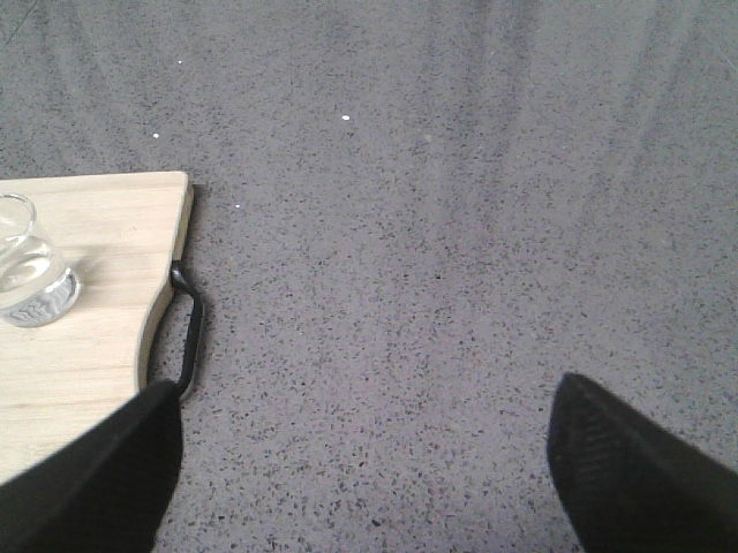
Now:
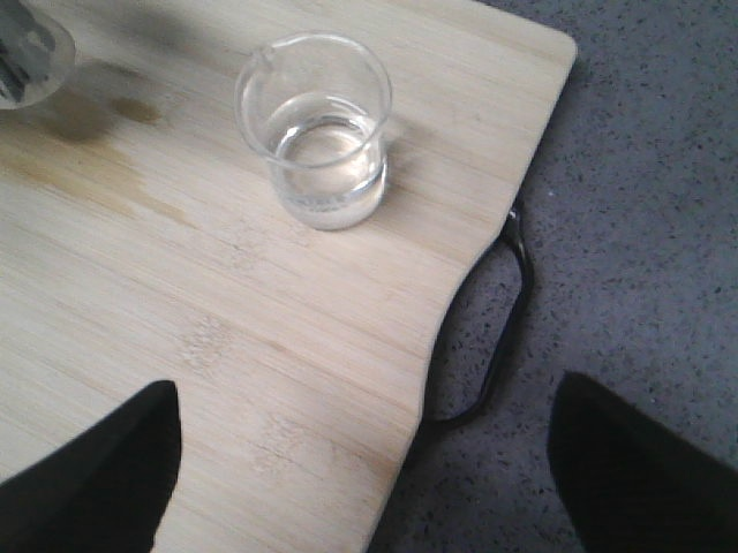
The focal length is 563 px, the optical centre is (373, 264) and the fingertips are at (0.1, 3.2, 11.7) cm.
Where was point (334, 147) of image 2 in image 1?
[31, 271]
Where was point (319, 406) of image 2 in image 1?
[62, 425]
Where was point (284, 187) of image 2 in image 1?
out of view
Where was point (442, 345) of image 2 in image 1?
[155, 363]
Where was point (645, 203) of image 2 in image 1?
[264, 238]
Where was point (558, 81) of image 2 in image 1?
[179, 193]
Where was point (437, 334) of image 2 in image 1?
[139, 350]
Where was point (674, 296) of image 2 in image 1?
[296, 276]
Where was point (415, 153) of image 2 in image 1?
[97, 260]
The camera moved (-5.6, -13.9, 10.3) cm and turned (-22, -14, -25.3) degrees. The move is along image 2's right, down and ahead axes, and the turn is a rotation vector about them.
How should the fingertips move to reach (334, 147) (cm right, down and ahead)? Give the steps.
Same point in image 1: (31, 271)
Lens distortion: small
Corrected for the turn = (31, 271) rotated by (22, 14, 25.3) degrees = (244, -61)
Shift in y = -61 − 147 = -208 px
Pixels from centre = -61 − 264 = -325 px
Depth = (focal length × move down − pixels from centre × move ahead) / shift = (563 × (-13.9) − (-325) × 10.3) / (-208) = (-7825.7 − (-3347.5)) / (-208) = -4478.2 / (-208) = 21.5 cm
Right of the camera = (x − centre x) × depth / focal length = (334 − 373) × 21.5 / 563 = -1.5 cm
Down from the camera = (y − centre y) × depth / focal length = (147 − 264) × 21.5 / 563 = -4.5 cm
From the fingertips = (right, down, depth) − fingertips = (-1.5, -4.5, 21.5) − (0.1, 3.2, 11.7) = (-1.6, -7.7, 9.8) cm
Would the fingertips close on that exact spot? no
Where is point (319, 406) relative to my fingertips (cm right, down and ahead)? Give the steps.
Same point in image 1: (62, 425)
Lens distortion: small
Corrected for the turn = (62, 425) rotated by (22, 14, 25.3) degrees = (230, 99)
Shift in y = 99 − 406 = -307 px
Pixels from centre = 99 − 264 = -165 px
Depth = (focal length × move down − pixels from centre × move ahead) / shift = (563 × (-13.9) − (-165) × 10.3) / (-307) = (-7825.7 − (-1699.5)) / (-307) = -6126.2 / (-307) = 20.0 cm
Right of the camera = (x − centre x) × depth / focal length = (319 − 373) × 20.0 / 563 = -1.9 cm
Down from the camera = (y − centre y) × depth / focal length = (406 − 264) × 20.0 / 563 = 5.0 cm
From the fingertips = (right, down, depth) − fingertips = (-1.9, 5.0, 20.0) − (0.1, 3.2, 11.7) = (-2.0, 1.8, 8.3) cm
Would the fingertips close on that exact spot? no
